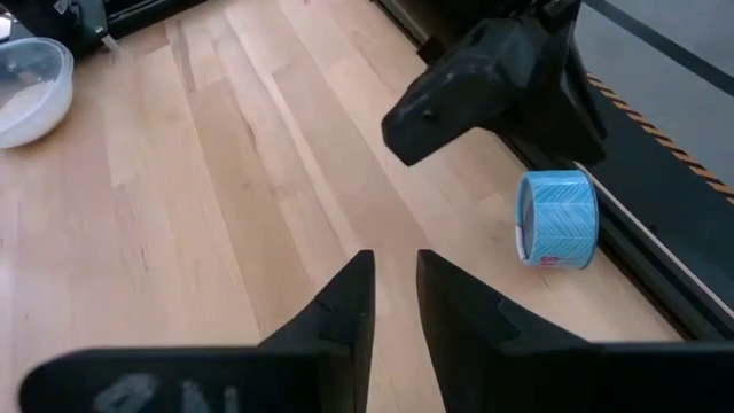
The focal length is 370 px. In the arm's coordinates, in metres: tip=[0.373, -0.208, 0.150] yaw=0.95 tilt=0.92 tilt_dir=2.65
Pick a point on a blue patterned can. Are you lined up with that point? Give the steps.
Blue patterned can: pixel (557, 218)
Spot straight below the gripper: (421, 359)
Offset right in the image: about 0.086 m
Offset up in the image: about 0.064 m
Image right, in the arm's axes = (cos(yaw), sin(yaw)) = (cos(0.95), sin(0.95)) = (0.582, 0.813)
Image up, in the arm's axes = (-sin(yaw), cos(yaw)) = (-0.813, 0.582)
Move = offset right * image right + offset up * image up = 0.086 * (0.582, 0.813) + 0.064 * (-0.813, 0.582) = (-0.002, 0.107) m
Goal = tip + move = (0.373, -0.208) + (-0.002, 0.107) = (0.371, -0.101) m
Distance to move = sqrt((-0.002)^2 + 0.107^2) = 0.107 m
Lined up (within 0.02 m)? 0.107 >= 0.02, so no
